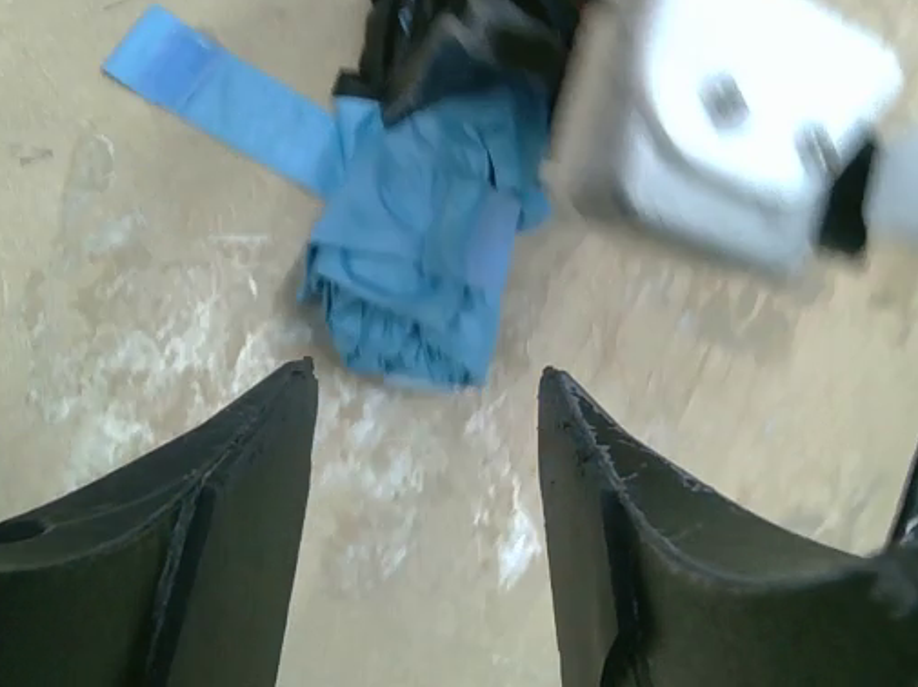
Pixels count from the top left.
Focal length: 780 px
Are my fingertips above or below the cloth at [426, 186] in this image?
below
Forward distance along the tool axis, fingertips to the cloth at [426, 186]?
3.5 in
